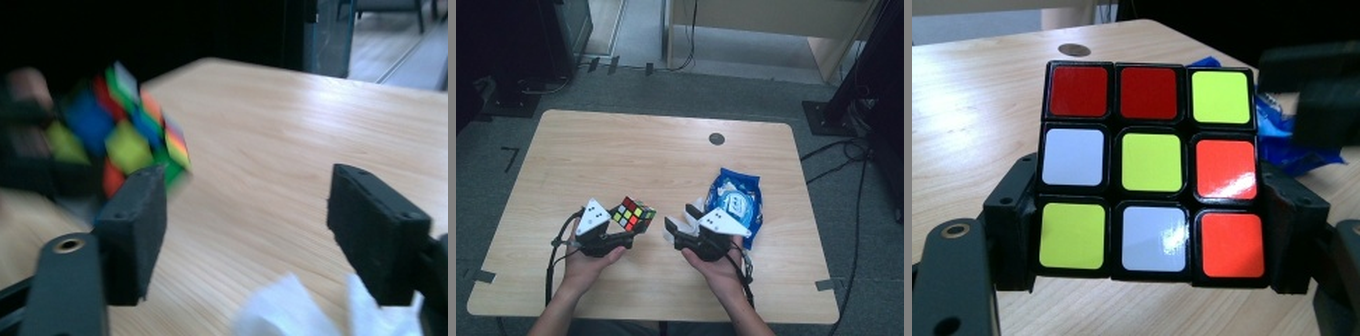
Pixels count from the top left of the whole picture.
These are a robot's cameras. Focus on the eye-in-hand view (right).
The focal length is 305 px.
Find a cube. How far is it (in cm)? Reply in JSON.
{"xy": [1149, 171], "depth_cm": 8.6}
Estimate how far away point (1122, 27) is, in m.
0.57
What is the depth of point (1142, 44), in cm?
51.6
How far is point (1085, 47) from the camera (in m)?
0.47
